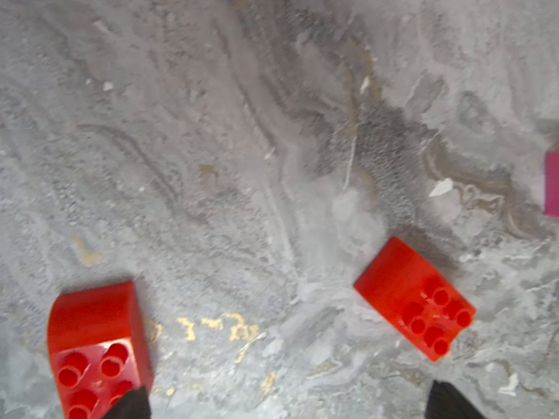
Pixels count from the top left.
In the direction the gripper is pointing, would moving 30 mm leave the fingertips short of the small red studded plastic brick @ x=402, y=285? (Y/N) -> Y
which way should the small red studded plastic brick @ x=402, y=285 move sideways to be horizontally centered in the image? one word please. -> Left
